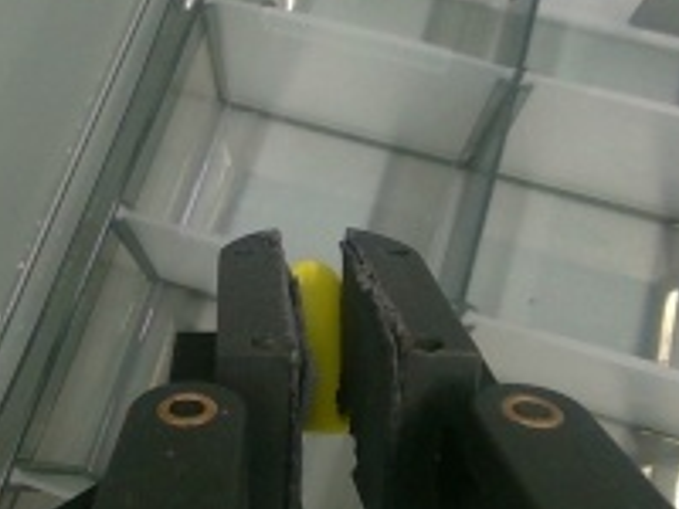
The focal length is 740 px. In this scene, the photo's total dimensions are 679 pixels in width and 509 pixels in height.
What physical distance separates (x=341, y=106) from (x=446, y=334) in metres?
0.103

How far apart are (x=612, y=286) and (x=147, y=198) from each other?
109 millimetres

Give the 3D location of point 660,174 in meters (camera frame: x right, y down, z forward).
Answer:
(0.067, -0.017, 0.164)

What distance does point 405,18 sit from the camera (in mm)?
195

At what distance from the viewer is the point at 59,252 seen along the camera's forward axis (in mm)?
166

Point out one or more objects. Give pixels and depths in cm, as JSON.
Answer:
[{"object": "divided tray", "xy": [612, 144], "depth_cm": 15.8}]

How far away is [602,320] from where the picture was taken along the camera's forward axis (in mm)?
174

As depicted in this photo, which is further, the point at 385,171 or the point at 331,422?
the point at 385,171

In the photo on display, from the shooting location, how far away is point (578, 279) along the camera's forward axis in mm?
176

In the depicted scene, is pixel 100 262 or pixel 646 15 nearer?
pixel 100 262

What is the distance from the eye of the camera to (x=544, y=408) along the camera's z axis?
0.246 feet

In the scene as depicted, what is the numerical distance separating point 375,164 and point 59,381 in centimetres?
9.0

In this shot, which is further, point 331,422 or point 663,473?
point 663,473

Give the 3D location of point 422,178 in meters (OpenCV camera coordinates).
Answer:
(0.019, -0.018, 0.181)

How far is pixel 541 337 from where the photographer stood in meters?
0.132

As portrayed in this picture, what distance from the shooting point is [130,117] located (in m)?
0.143

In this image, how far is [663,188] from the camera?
0.553ft

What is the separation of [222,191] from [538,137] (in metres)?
0.072
